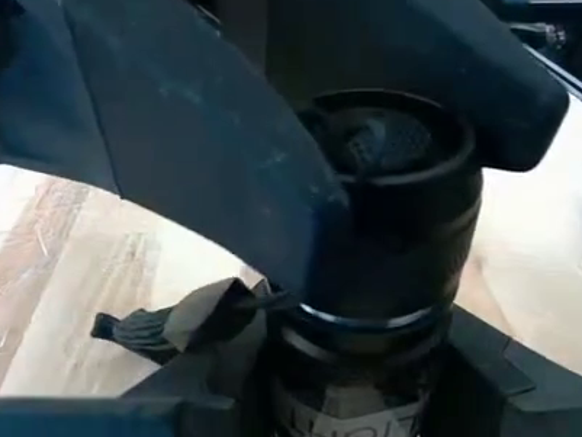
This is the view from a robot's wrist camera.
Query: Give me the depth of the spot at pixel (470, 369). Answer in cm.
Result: 6.5
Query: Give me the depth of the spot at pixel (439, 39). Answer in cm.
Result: 7.3
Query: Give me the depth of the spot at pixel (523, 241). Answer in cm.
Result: 24.0
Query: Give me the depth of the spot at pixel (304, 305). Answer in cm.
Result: 6.5
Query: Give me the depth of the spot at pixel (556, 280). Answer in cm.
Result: 21.7
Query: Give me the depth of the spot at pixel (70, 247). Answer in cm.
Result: 23.8
